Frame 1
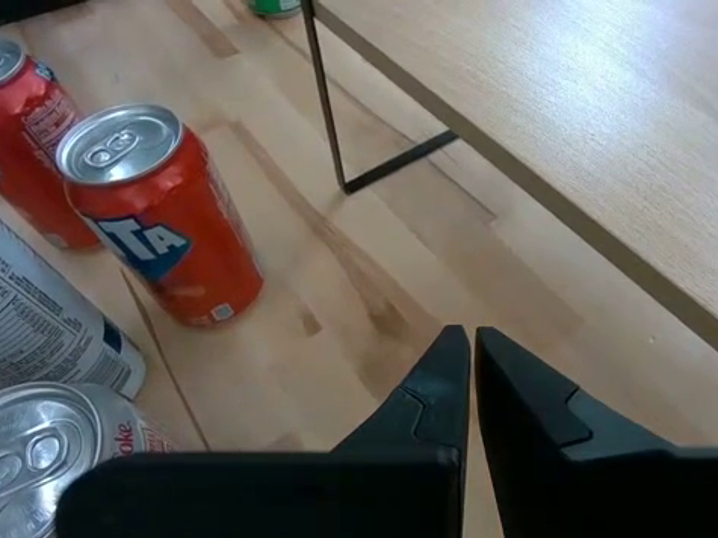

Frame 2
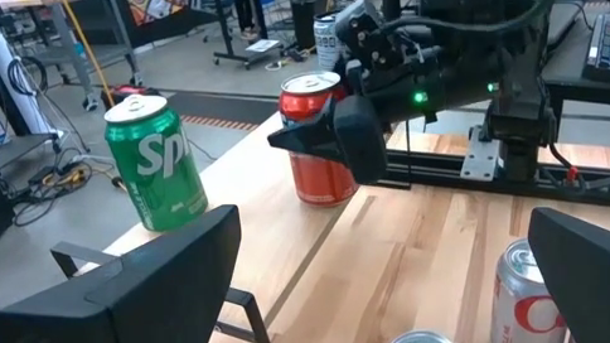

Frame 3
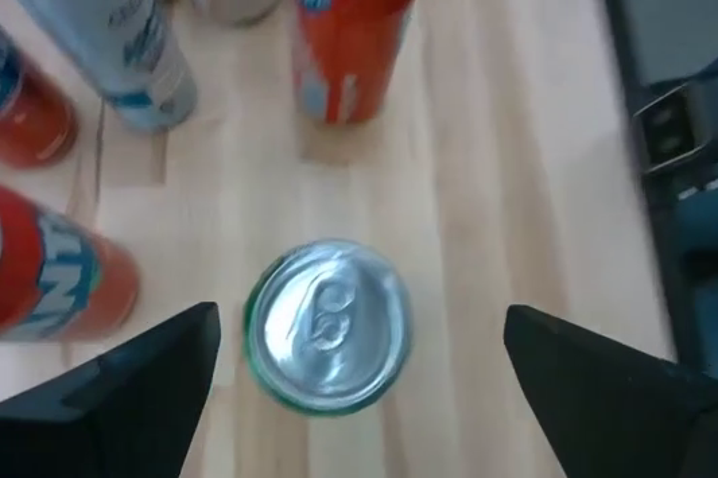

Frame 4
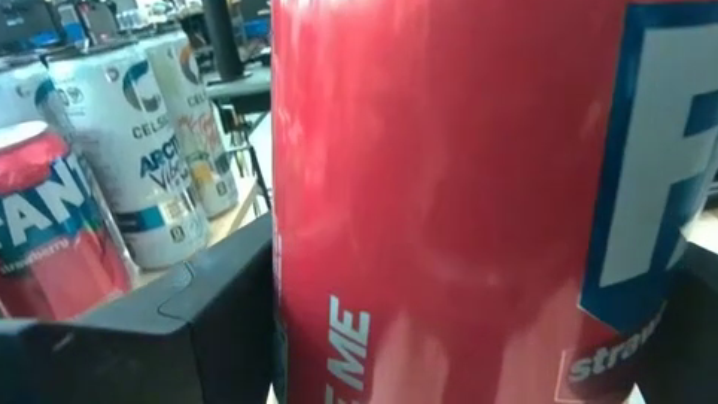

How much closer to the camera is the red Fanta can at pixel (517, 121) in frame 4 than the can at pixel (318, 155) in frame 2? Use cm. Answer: 30 centimetres
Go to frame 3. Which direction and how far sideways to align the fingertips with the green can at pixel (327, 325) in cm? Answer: 1 centimetre left
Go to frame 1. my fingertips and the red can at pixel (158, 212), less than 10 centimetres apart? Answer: nope
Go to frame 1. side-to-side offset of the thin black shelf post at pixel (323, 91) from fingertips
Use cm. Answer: 8 centimetres left
